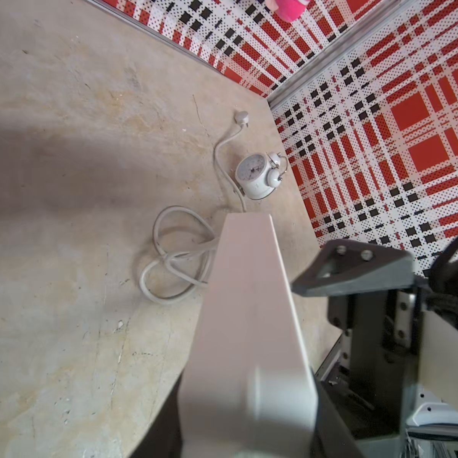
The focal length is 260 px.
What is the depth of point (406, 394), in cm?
18.3
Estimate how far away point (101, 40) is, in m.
0.41
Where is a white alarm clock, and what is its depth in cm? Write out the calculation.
Location: (257, 170)
Opposite edges: (252, 154), (274, 189)
Apparent size = √((274 - 252)² + (189 - 154)²) = 41 px
Actual size ≈ 8.4 cm
Depth = focal length × actual size / apparent size = 260 × 8.4 / 41 = 53.3 cm
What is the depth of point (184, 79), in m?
0.54
